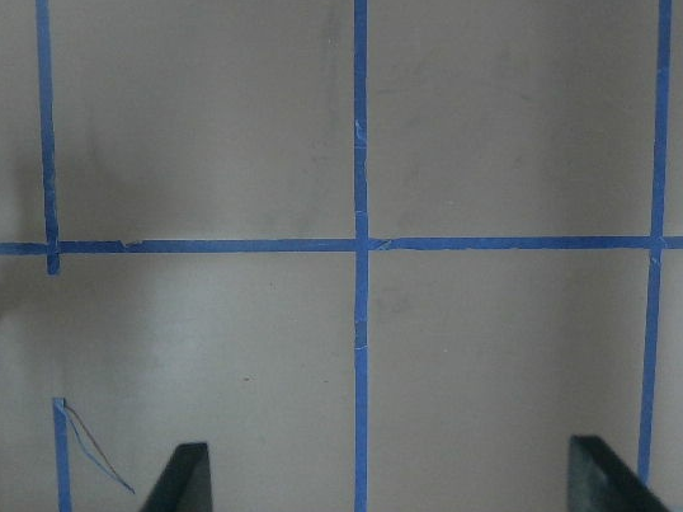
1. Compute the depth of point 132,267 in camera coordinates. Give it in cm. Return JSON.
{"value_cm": 47.2}
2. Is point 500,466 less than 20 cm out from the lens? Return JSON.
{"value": false}
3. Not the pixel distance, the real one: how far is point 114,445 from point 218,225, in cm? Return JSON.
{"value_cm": 20.2}
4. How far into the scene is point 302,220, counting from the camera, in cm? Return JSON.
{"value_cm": 46.9}
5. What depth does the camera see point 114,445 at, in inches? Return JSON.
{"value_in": 19.3}
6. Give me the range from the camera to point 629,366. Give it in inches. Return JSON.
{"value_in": 19.2}
